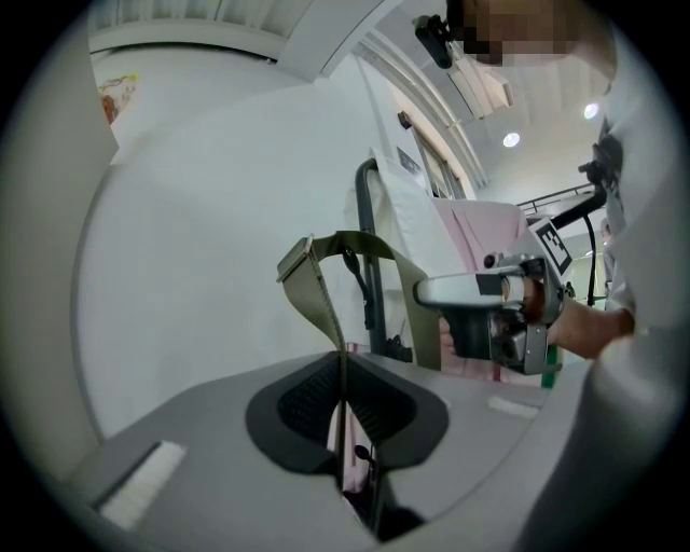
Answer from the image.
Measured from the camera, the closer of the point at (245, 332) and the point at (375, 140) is the point at (245, 332).
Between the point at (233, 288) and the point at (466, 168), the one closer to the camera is the point at (233, 288).
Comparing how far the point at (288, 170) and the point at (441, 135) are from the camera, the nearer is the point at (288, 170).
